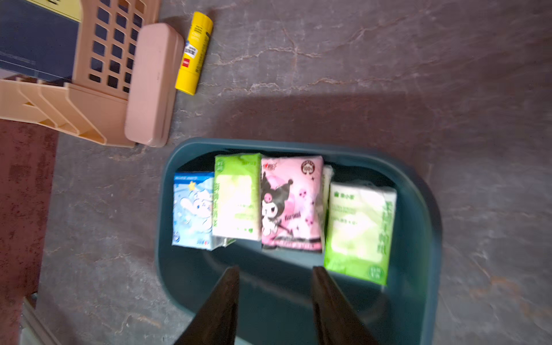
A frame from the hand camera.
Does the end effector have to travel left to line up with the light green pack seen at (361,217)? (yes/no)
no
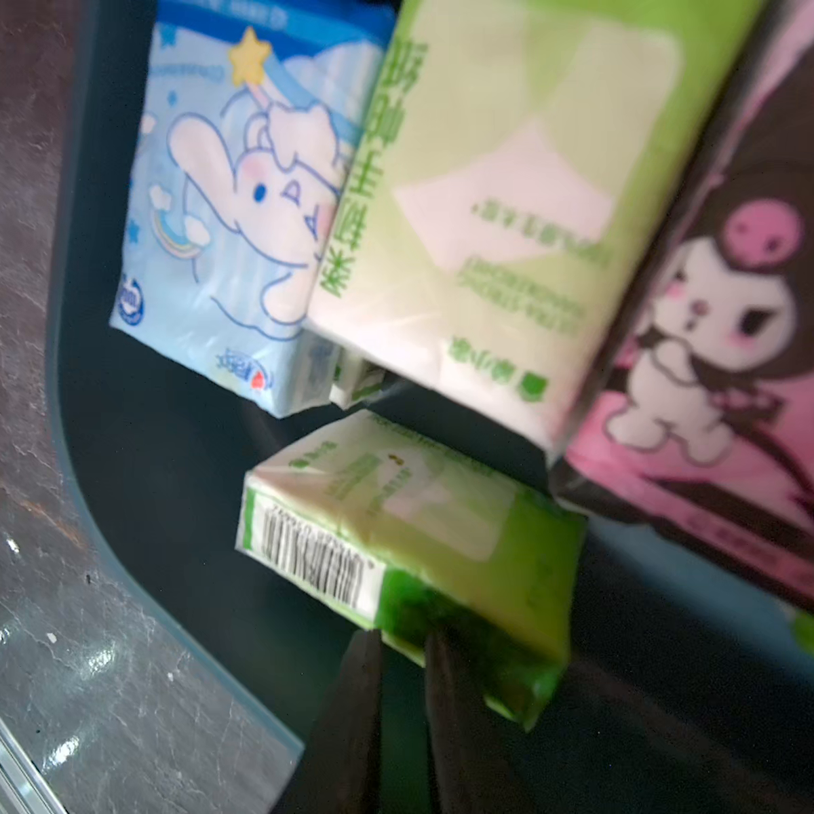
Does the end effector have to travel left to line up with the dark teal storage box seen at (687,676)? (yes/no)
no
